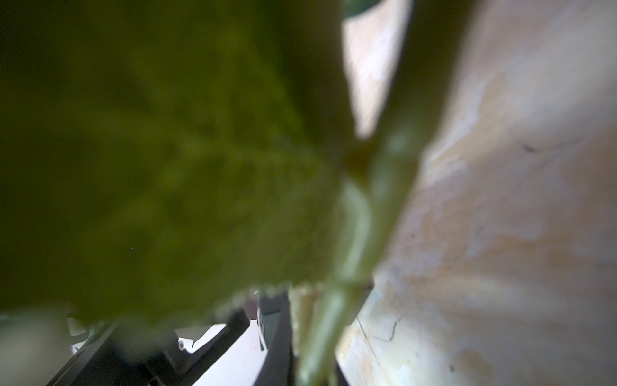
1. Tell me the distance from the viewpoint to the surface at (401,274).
9.7 centimetres.
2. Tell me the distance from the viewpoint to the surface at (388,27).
9.7 centimetres.
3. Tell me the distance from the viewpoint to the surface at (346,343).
15.6 centimetres.
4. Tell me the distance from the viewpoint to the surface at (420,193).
8.5 centimetres.
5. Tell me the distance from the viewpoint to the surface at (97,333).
13.3 centimetres.
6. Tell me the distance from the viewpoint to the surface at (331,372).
5.8 centimetres.
